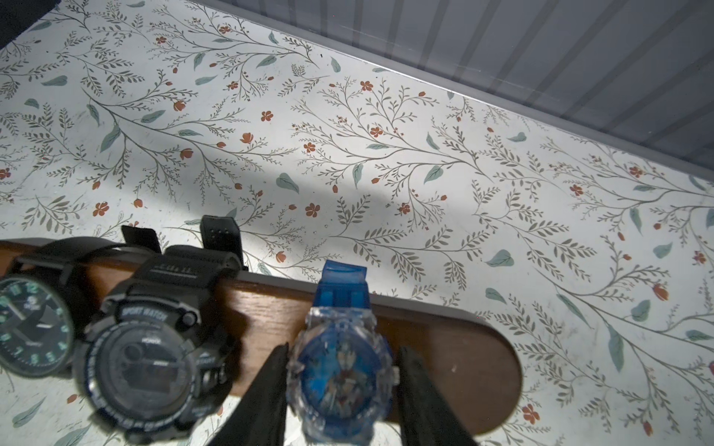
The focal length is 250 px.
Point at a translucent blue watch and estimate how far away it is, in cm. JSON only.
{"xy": [343, 377], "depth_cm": 8.0}
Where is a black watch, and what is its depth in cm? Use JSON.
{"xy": [154, 361], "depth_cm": 8.9}
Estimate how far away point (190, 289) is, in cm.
9.2
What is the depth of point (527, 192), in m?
0.31
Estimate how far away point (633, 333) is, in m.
0.26
